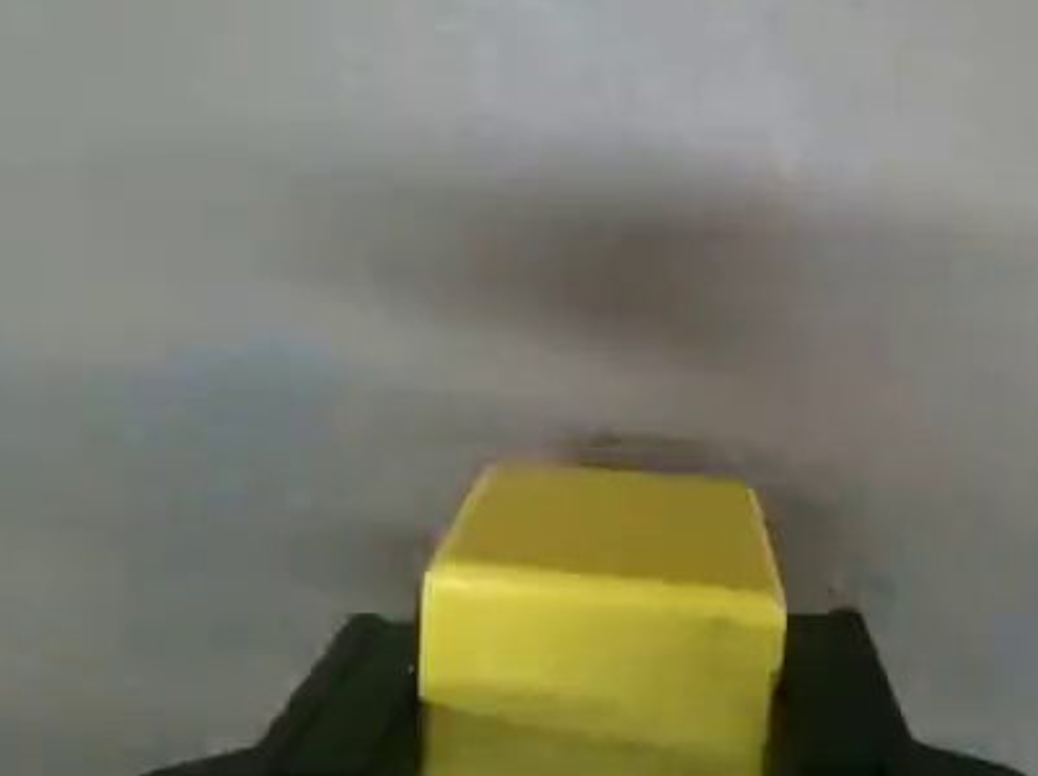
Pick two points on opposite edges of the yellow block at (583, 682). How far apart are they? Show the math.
Real size ≈ 4.3 cm
Endpoints: (419, 669), (770, 697)
Apparent size = √((770 − 419)² + (697 − 669)²) = 352 px
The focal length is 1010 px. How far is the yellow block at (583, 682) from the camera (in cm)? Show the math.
Depth = focal length × real size / apparent size = 1010 × 4.3 / 352 = 12.3 cm
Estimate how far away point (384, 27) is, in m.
0.213
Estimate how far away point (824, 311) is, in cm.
22.6
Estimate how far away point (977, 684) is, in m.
0.244
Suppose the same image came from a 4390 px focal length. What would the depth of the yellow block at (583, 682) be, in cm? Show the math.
Depth = focal length × real size / apparent size = 4390 × 4.3 / 352 = 53.6 cm
